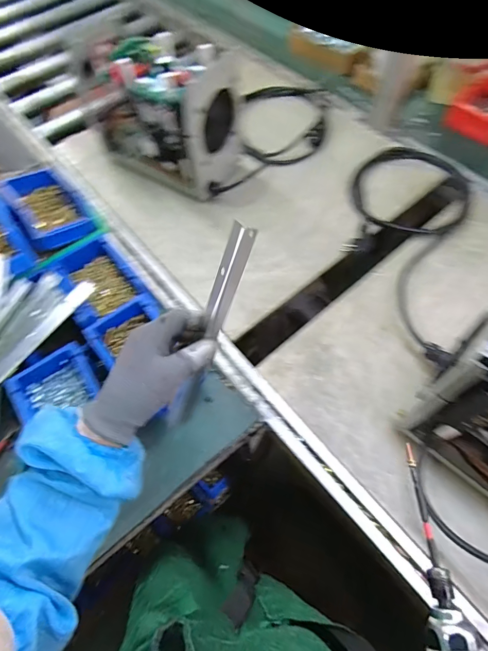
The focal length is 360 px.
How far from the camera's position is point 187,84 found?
0.58 metres

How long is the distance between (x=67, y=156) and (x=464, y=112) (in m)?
0.92

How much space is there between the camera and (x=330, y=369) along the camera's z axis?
1.922 ft

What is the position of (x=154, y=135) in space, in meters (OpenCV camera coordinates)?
(-0.175, -0.373, 0.708)

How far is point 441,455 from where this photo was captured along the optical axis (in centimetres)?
50.8

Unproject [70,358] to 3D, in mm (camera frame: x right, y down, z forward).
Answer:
(-251, 48, 522)

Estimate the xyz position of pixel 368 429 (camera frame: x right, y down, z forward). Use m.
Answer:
(0.183, 0.153, 0.533)

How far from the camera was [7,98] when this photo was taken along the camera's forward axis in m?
1.02

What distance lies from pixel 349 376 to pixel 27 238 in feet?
1.84

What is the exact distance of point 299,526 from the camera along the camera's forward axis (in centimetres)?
105.3

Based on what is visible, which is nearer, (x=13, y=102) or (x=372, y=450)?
(x=372, y=450)

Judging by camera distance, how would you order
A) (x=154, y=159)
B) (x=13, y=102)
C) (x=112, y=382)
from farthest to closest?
(x=13, y=102)
(x=154, y=159)
(x=112, y=382)

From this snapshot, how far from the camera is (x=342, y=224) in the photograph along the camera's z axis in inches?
27.69

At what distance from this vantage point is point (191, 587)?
0.41 metres

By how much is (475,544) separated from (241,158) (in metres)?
0.80

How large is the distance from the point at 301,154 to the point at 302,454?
2.108ft

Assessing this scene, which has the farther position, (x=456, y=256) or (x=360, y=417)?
(x=456, y=256)

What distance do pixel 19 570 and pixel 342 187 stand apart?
77.1 centimetres

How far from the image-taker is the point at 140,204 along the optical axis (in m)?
0.77

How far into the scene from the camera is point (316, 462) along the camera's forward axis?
52.6cm

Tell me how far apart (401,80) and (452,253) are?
0.42 metres

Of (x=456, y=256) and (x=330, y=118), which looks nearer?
(x=456, y=256)

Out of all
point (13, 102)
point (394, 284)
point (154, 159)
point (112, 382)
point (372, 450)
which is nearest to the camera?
point (112, 382)
